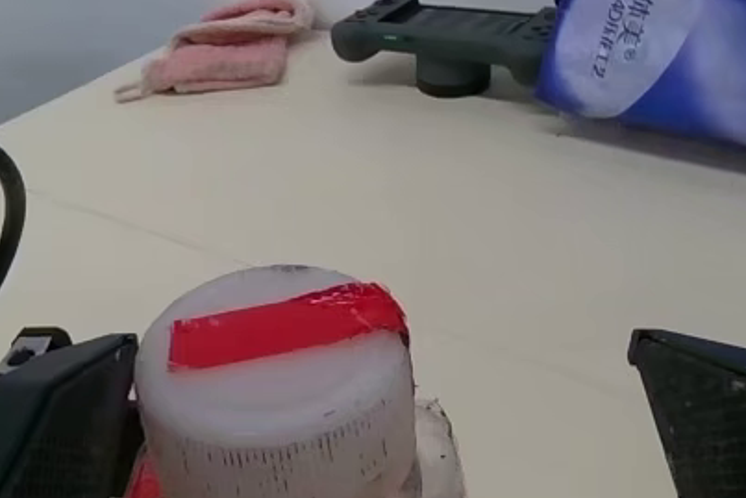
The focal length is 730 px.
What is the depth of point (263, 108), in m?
0.645
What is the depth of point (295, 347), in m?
0.098
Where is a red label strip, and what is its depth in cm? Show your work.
Position in the image: (332, 315)
Edges: (171, 339), (401, 310)
Size in the image = √((401 - 171)² + (339 - 310)²) = 232 px
Physical size ≈ 3.2 cm
Distance = focal length · physical size / size in the image = 730 · 3.2 / 232 = 10.1 cm
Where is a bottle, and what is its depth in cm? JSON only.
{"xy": [295, 497], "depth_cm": 9.3}
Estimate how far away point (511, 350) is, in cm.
35.5
